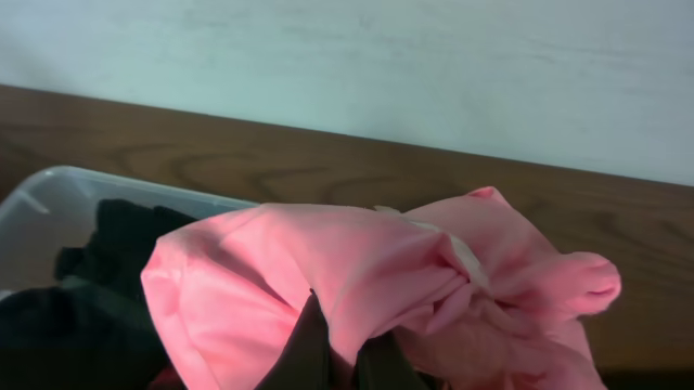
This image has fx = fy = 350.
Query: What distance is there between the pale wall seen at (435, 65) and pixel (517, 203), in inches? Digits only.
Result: 7.7
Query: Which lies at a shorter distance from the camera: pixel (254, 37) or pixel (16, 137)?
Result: pixel (254, 37)
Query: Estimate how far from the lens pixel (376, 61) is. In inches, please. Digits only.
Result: 15.7
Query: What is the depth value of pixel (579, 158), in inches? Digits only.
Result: 17.7
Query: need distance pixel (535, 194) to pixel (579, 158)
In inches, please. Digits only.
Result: 3.1
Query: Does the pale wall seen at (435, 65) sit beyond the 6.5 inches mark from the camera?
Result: Yes.
